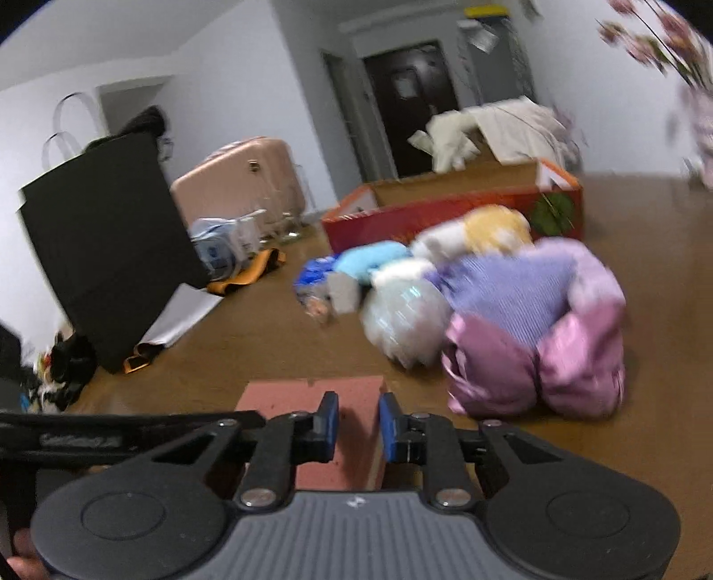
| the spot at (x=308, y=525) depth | 5 centimeters |
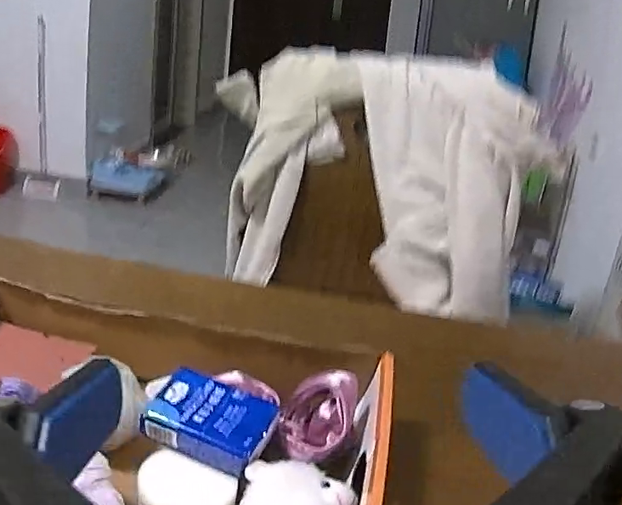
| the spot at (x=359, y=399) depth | 44 centimeters |
